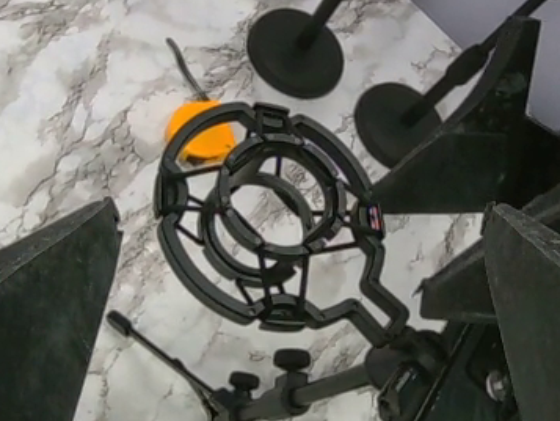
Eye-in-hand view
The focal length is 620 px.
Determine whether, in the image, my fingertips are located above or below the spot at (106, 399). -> above
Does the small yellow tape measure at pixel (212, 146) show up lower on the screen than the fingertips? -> no
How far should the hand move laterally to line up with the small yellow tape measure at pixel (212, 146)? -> left by 3.7 in
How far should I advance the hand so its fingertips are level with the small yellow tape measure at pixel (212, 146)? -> roughly 10.6 in
